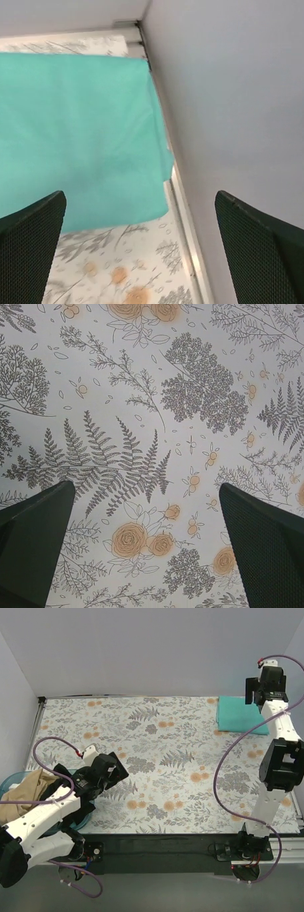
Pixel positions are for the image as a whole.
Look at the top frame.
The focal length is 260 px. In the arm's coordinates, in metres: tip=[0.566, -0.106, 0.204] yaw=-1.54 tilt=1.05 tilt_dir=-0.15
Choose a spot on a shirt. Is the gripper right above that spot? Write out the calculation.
Shirt: pixel (56, 132)
Going straight down, the gripper lands at: (97, 200)
Gap right in the picture ~ -0.053 m
Gap up in the picture ~ 0.082 m
Picture right, in the arm's axes = (cos(yaw), sin(yaw)) = (cos(-1.54), sin(-1.54)) = (0.031, -1.000)
Picture up, in the arm's axes = (-sin(yaw), cos(yaw)) = (1.000, 0.031)
Move = gap right * picture right + gap up * picture up = -0.053 * (0.031, -1.000) + 0.082 * (1.000, 0.031) = (0.080, 0.056) m
Target = tip + move = (0.566, -0.106) + (0.080, 0.056) = (0.646, -0.050) m
Distance to move = sqrt(0.080**2 + 0.056**2) = 0.098 m
Lined up (within 0.02 m)? 0.098 >= 0.02, so no
